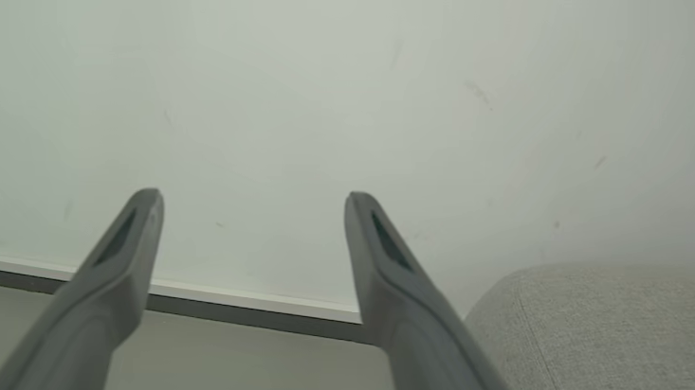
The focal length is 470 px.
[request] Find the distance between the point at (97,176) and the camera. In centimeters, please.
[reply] Estimated at 69.8 cm.
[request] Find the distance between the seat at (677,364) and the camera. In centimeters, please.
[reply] Estimated at 33.3 cm.
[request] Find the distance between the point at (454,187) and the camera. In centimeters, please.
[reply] Estimated at 67.3 cm.
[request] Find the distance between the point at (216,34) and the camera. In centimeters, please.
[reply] Estimated at 59.1 cm.
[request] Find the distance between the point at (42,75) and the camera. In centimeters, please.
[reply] Estimated at 62.6 cm.
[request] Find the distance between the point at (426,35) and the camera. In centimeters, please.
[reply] Estimated at 58.5 cm.
